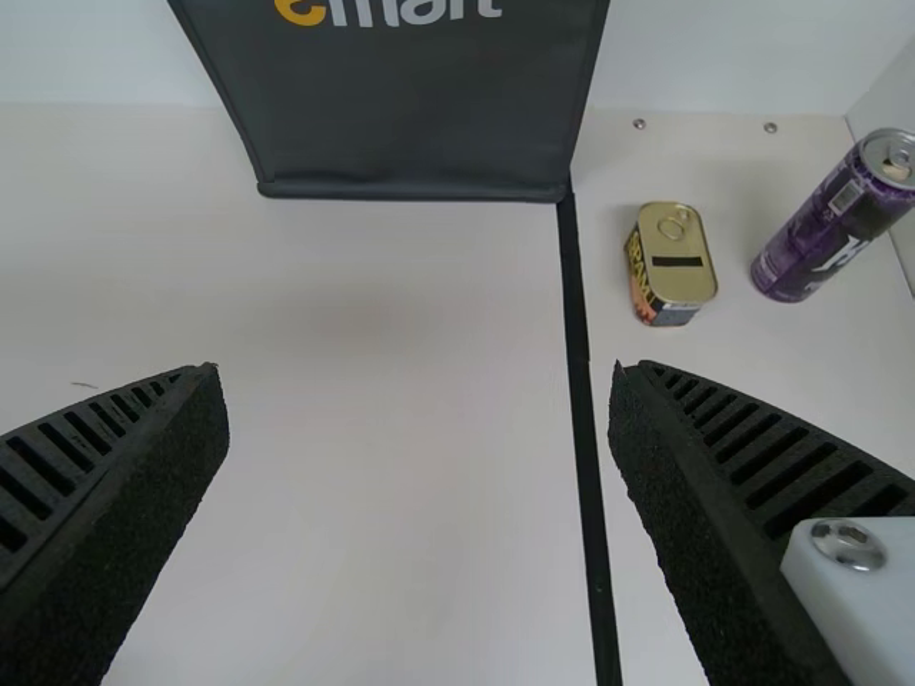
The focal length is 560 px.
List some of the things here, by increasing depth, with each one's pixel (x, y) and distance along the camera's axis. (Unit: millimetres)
purple beverage can: [871, 189]; 375 mm
dark gray emart bag: [339, 99]; 437 mm
rectangular gold tin can: [672, 276]; 454 mm

